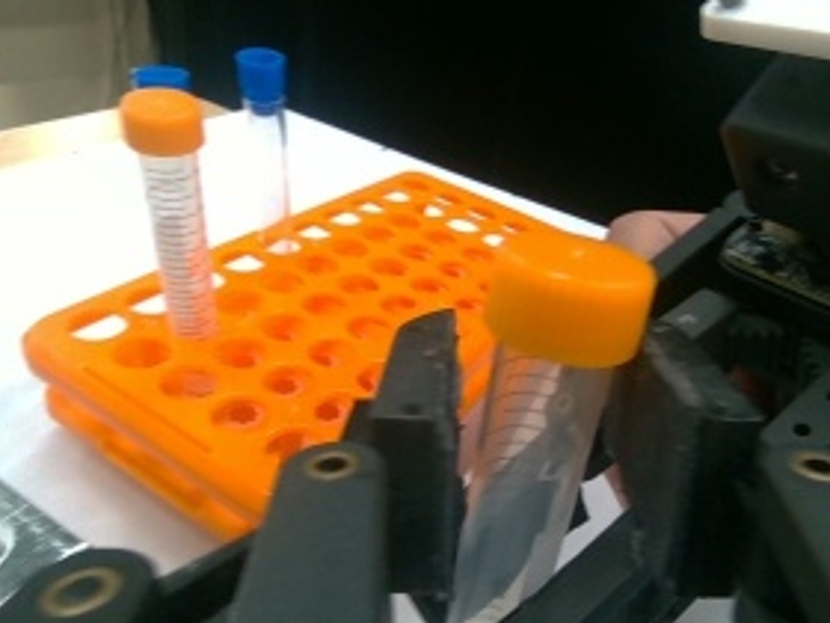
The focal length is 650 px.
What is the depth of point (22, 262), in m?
0.322
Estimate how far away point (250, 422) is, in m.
0.208
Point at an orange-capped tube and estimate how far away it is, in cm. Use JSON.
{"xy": [570, 286], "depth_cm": 7.5}
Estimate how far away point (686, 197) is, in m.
1.033
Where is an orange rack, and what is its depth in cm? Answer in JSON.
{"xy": [194, 410], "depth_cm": 19.8}
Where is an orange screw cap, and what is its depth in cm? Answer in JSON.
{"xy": [161, 111], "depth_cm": 17.2}
